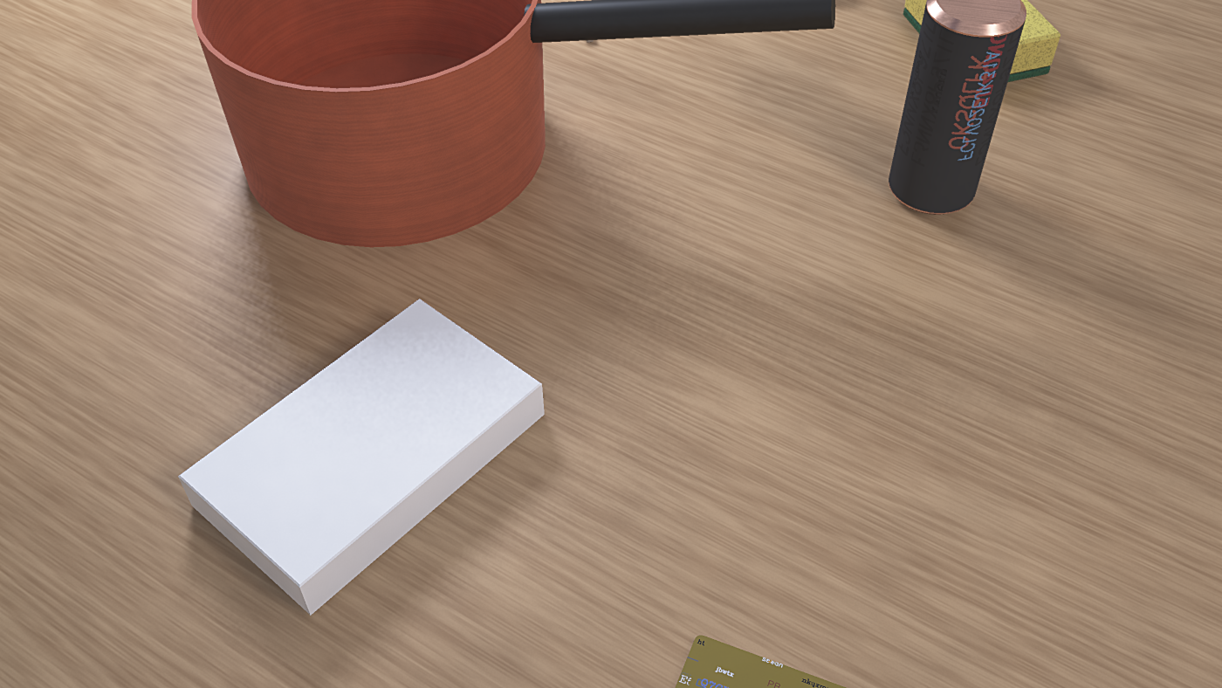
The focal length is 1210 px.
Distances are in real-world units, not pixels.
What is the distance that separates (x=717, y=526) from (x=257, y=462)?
224 mm

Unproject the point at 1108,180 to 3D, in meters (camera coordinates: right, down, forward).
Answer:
(0.311, -0.102, 0.755)

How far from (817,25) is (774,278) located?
14.4 centimetres

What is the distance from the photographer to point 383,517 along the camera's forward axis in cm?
56.2

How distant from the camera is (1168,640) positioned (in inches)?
21.47

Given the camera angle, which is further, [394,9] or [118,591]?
[394,9]

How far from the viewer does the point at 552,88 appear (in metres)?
0.822

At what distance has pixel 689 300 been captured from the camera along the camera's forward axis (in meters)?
0.688

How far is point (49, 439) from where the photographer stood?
62.6cm

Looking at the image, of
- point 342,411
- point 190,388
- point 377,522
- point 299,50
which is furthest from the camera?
point 299,50

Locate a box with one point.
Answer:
(362, 452)

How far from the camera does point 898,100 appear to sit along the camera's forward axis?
0.810 metres

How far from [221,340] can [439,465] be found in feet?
0.566

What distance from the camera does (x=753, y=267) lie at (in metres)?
0.706

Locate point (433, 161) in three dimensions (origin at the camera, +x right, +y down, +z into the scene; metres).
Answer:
(-0.100, -0.102, 0.680)

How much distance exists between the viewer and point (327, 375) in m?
0.618

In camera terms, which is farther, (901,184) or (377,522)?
(901,184)

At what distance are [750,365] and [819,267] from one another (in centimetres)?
8.8
